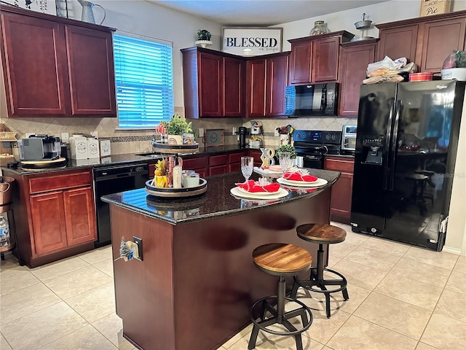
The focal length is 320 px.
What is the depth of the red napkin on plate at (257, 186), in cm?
204.1
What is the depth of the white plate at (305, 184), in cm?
232.2
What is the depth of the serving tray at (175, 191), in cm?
189.6
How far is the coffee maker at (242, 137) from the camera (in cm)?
566.2
